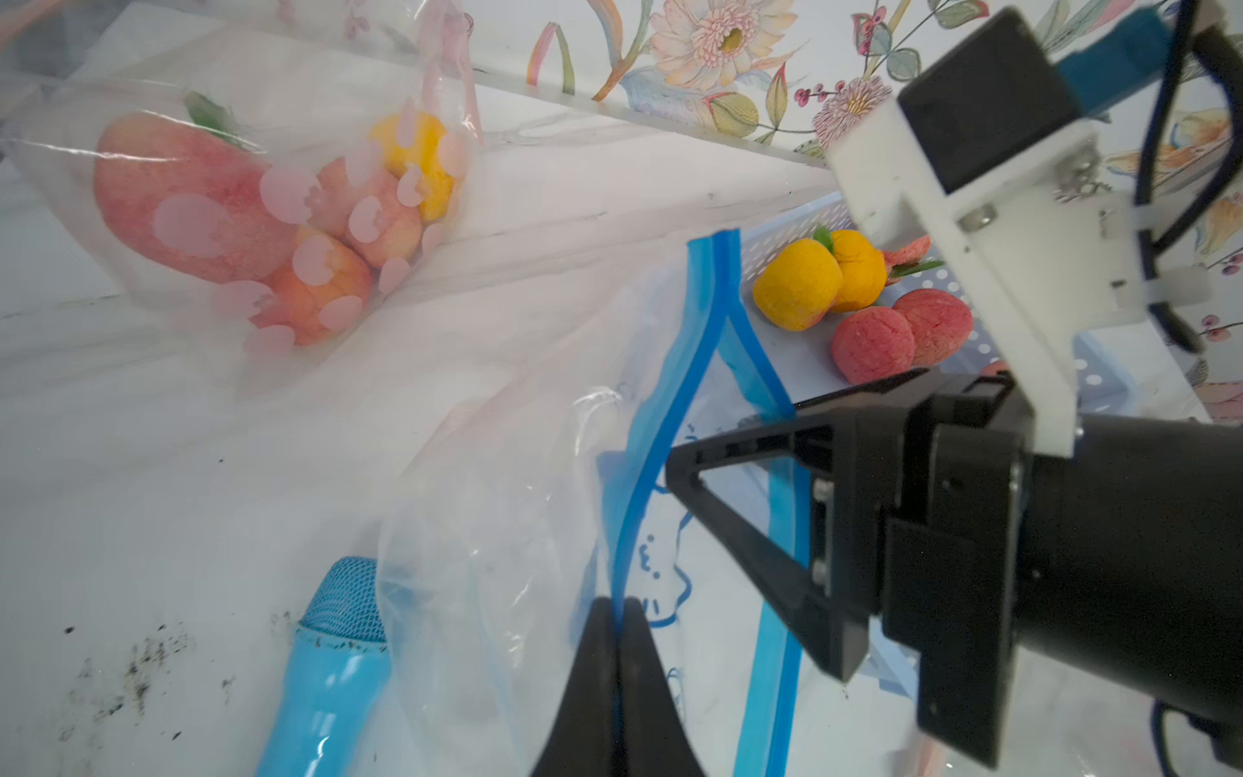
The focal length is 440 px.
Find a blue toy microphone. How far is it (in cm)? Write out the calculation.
Position in the image: (329, 646)
Edges: (288, 660), (383, 686)
Size in the image = sqrt((383 - 288)^2 + (686 - 660)^2) = 98 px
Actual size: about 3.9 cm
Depth = focal length * actual size / size in the image = 440 * 3.9 / 98 = 17.5 cm
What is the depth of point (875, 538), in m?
0.10
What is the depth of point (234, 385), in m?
0.26
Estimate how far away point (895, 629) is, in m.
0.10
